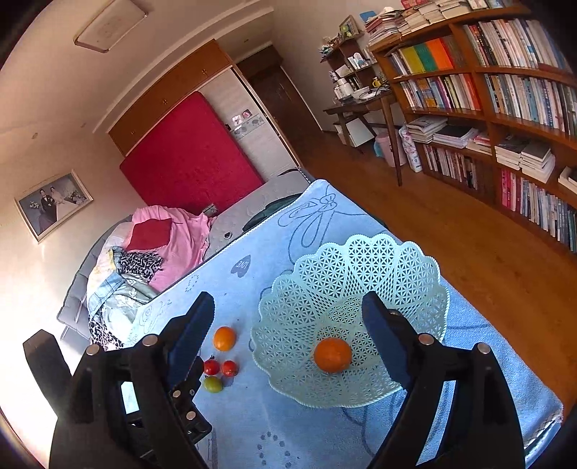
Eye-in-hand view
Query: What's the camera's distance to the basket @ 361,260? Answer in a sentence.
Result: The basket @ 361,260 sits about 11.2 inches away.
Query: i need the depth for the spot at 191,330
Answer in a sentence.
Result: It's roughly 3.3 inches from the lens.
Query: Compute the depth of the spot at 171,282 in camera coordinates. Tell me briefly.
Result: Close to 51.0 inches.
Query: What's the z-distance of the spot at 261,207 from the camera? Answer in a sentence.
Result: That's 72.1 inches.
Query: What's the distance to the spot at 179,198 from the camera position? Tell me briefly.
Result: Estimated at 121.2 inches.
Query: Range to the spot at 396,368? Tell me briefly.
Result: 2.6 inches or so.
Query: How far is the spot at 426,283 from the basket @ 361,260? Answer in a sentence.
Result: They're about 4.0 inches apart.
